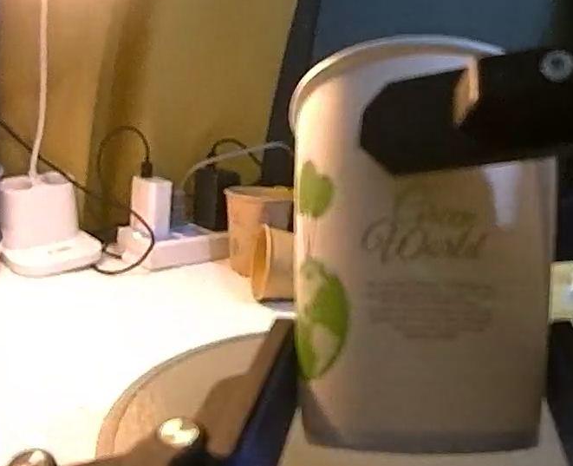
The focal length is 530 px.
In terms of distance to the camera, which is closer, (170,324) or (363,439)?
(363,439)

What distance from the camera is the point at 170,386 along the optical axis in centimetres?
32.6

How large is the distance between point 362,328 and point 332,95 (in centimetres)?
4.8

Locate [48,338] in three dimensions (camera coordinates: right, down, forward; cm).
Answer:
(-18.0, 7.8, 36.2)

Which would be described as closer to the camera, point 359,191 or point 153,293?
point 359,191

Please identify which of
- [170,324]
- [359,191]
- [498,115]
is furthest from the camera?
[170,324]

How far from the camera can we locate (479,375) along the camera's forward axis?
0.295 feet

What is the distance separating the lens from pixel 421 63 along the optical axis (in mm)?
99

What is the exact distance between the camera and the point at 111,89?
0.559m

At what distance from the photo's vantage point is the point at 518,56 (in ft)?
0.252

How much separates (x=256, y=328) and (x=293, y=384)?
1.079 feet

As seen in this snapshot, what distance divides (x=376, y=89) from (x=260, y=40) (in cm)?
55.1

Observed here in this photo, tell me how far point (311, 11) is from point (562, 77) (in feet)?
2.261

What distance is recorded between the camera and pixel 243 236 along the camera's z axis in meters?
0.547

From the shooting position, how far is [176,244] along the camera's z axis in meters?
0.557

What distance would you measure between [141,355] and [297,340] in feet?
0.925

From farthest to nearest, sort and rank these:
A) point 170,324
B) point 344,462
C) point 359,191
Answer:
1. point 170,324
2. point 344,462
3. point 359,191

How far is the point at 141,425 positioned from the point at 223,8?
463 mm

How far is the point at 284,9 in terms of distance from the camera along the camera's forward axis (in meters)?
0.608

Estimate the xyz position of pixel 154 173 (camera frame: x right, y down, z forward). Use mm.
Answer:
(-155, -66, 604)

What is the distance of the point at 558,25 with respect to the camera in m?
1.147

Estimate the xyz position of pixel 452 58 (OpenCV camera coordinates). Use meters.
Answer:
(0.032, -0.035, 0.098)
